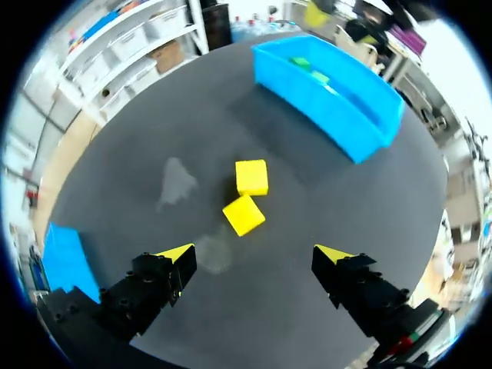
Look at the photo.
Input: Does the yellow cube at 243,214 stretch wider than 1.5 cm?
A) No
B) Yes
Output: B
